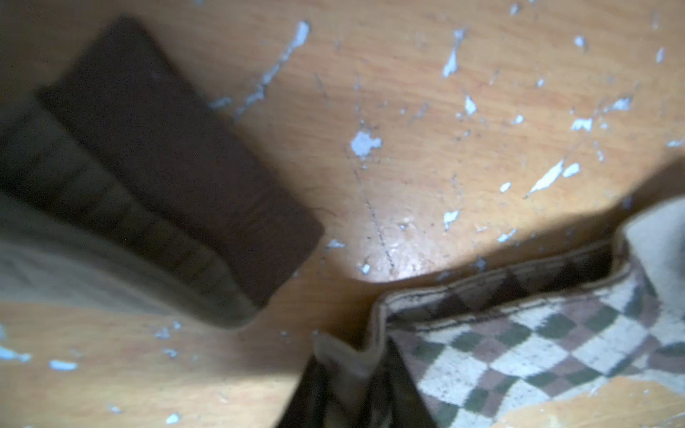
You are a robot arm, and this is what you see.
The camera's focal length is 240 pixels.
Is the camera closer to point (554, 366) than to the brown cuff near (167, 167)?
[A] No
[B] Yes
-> [A] No
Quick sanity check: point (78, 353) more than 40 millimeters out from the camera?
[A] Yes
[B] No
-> [A] Yes
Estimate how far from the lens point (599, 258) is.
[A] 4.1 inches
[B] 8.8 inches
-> [A] 4.1 inches
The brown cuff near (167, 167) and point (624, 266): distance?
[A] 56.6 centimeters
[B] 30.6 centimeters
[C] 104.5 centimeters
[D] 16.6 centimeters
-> [D] 16.6 centimeters
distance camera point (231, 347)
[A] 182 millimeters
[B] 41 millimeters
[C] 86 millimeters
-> [C] 86 millimeters
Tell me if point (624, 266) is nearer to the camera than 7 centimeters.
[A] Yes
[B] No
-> [B] No
